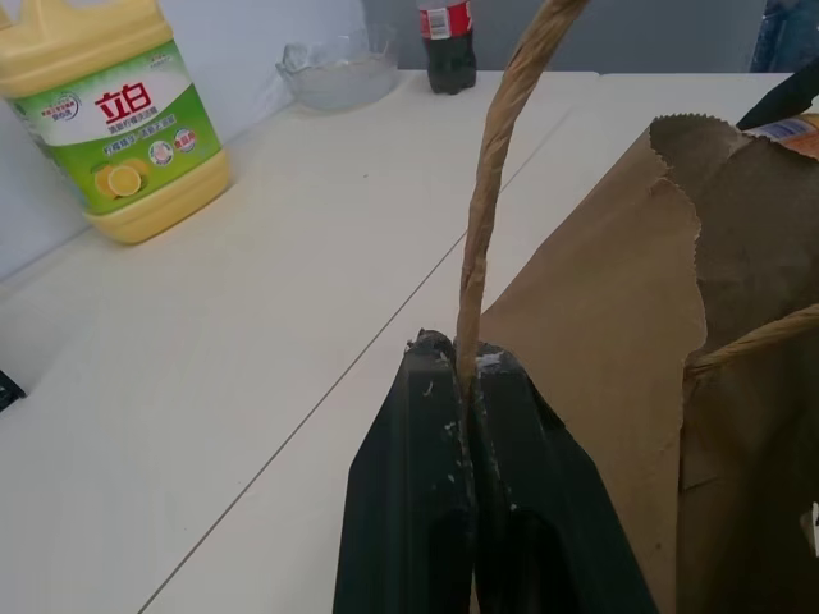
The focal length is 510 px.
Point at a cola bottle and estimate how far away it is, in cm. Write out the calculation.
Location: (437, 24)
Edges: (426, 48), (472, 43)
Size in pixels = sqrt((472 - 426)**2 + (48 - 43)**2) = 46 px
Physical size ~ 5.2 cm
Distance = focal length * physical size / size in pixels = 510 * 5.2 / 46 = 57.7 cm
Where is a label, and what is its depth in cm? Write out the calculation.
Location: (126, 128)
Edges: (52, 160), (197, 96)
Size in pixels = sqrt((197 - 52)**2 + (160 - 96)**2) = 158 px
Physical size ~ 13.5 cm
Distance = focal length * physical size / size in pixels = 510 * 13.5 / 158 = 43.6 cm
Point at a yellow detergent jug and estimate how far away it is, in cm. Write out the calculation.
Location: (95, 79)
Edges: (35, 141), (187, 74)
Size in pixels = sqrt((187 - 35)**2 + (141 - 74)**2) = 166 px
Physical size ~ 13.7 cm
Distance = focal length * physical size / size in pixels = 510 * 13.7 / 166 = 42.1 cm
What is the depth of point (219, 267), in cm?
42.8
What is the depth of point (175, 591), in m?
0.226
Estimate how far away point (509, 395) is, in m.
0.071
